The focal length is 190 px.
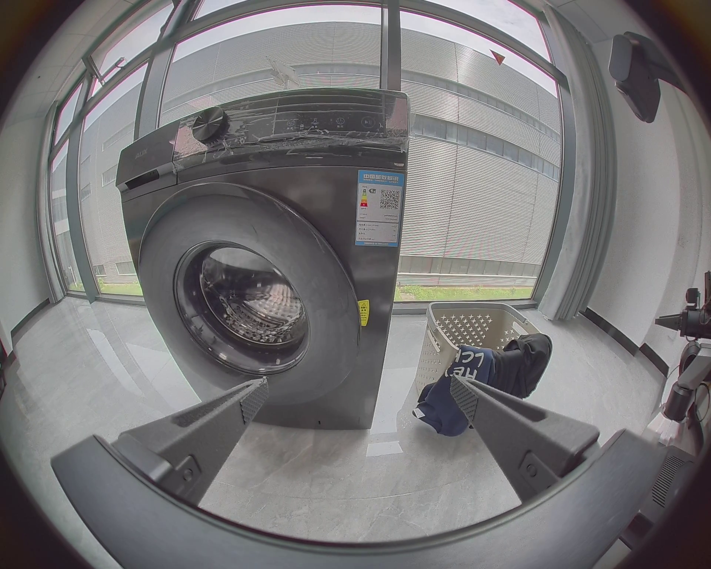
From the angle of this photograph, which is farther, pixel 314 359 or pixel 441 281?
pixel 441 281

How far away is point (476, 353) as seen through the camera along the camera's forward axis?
1.349 ft

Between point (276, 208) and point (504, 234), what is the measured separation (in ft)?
4.872

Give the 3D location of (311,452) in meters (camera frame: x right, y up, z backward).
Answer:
(-0.134, -0.521, -0.469)

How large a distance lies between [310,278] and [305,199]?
0.378ft

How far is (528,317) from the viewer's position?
46.42 inches

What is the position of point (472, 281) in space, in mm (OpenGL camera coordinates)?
(851, 22, -1266)

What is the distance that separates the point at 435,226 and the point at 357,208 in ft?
3.212

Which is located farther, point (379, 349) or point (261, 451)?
point (261, 451)

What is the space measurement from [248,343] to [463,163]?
53.18 inches

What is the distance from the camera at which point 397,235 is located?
28.7 centimetres

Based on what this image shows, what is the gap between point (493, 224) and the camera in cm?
109.3

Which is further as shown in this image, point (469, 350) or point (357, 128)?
point (469, 350)

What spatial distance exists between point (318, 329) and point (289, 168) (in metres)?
0.260

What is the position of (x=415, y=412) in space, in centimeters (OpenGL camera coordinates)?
(18.5, -39.7, -51.2)

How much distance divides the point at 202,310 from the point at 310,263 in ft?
1.136

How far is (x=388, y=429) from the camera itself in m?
0.553

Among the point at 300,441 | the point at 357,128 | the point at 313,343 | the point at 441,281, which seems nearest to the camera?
the point at 357,128

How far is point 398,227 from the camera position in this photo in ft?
0.925

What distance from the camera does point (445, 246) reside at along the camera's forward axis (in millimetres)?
1143

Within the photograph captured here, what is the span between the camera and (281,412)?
0.486m

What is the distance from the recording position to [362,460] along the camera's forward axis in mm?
454

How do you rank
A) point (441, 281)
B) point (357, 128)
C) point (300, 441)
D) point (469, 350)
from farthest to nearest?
point (441, 281) > point (300, 441) > point (469, 350) > point (357, 128)
